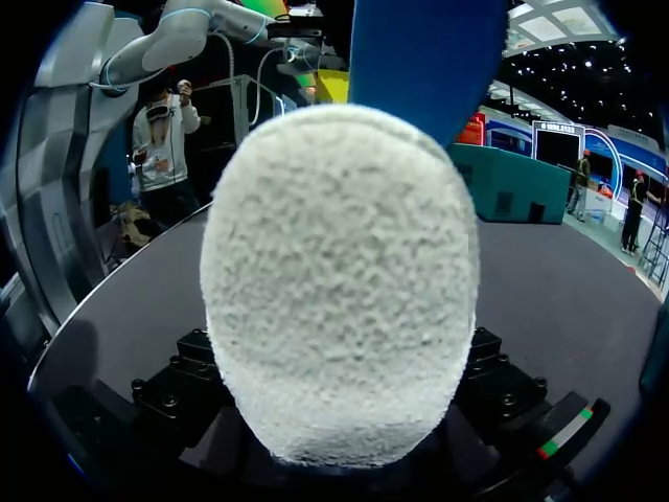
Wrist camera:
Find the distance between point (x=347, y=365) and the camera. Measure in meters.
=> ~0.042 m.
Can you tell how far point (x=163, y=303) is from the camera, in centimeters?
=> ~16.2 cm.
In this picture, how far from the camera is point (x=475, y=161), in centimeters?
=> ~37.7 cm.
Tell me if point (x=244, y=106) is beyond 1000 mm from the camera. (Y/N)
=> Y.
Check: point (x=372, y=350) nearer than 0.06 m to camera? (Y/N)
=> Y.
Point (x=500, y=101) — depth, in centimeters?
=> ~517.3 cm.
